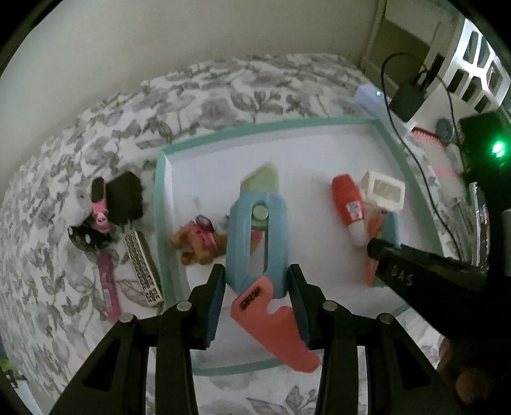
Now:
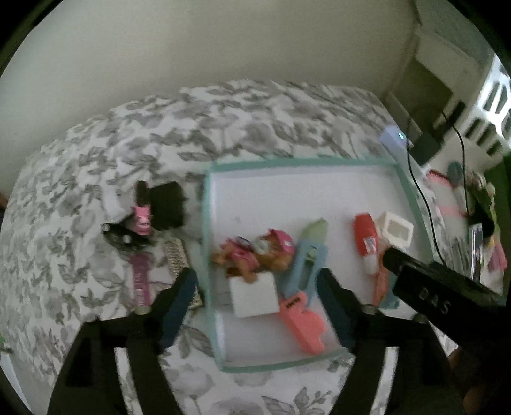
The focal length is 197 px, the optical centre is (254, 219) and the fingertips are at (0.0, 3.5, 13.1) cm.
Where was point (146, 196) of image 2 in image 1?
[103, 192]
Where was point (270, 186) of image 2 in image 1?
[230, 159]
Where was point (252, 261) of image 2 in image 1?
[209, 242]
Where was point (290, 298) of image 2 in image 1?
[246, 291]
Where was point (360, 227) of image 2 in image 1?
[340, 192]
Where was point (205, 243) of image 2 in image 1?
[160, 229]
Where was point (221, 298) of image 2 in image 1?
[179, 290]
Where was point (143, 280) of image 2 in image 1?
[109, 279]
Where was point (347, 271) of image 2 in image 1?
[330, 244]
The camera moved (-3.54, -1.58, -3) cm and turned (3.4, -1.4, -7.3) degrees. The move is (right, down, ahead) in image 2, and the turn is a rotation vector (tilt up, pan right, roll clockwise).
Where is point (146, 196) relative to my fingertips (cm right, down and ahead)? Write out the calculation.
Match in image 1: (103, 192)
Lens distortion: too large to triangulate
Depth ~ 20.4 cm
Right of the camera ~ -12.6 cm
Down from the camera ~ -2.7 cm
Offset = (right, down, depth) - fingertips = (-12.6, -2.7, 20.4) - (0.0, 3.5, 13.1) = (-12.6, -6.2, 7.3) cm
Is that point where the fingertips would close? no
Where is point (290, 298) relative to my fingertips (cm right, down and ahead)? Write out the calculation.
Match in image 1: (246, 291)
Lens distortion: too large to triangulate
Depth ~ 17.9 cm
Right of the camera ~ 3.5 cm
Down from the camera ~ 7.7 cm
Offset = (right, down, depth) - fingertips = (3.5, 7.7, 17.9) - (0.0, 3.5, 13.1) = (3.5, 4.2, 4.8) cm
Is that point where the fingertips would close? no
